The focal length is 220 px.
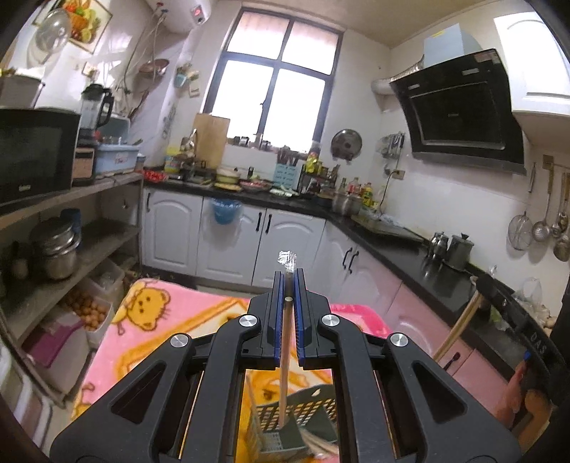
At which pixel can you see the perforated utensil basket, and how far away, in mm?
(302,410), 241 mm

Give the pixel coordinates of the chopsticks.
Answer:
[285, 356]

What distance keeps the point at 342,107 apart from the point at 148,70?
1.723m

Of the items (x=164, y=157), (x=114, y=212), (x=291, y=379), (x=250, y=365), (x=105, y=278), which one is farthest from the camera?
(x=164, y=157)

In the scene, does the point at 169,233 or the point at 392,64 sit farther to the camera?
the point at 392,64

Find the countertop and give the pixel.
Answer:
(409, 249)

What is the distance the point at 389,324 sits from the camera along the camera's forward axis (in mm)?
704

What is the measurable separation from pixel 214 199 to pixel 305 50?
1796mm

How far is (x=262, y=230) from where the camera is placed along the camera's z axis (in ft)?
4.670

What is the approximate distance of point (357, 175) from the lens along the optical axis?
1948 mm

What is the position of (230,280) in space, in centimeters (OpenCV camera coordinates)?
(-39.2, 38.5, 151.7)

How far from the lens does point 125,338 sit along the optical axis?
0.346 metres

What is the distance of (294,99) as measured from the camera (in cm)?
182.1

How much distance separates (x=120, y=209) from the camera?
46.71 inches

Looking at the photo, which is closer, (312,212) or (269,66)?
(312,212)

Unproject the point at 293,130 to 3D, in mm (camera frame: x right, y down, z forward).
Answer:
(76, -896, 1900)

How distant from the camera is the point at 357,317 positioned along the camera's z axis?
66.0 centimetres

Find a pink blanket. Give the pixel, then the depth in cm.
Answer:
(171, 321), 45.7 cm

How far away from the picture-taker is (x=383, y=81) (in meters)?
1.559

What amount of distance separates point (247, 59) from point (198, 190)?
4.702 ft

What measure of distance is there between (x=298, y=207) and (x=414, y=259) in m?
0.800
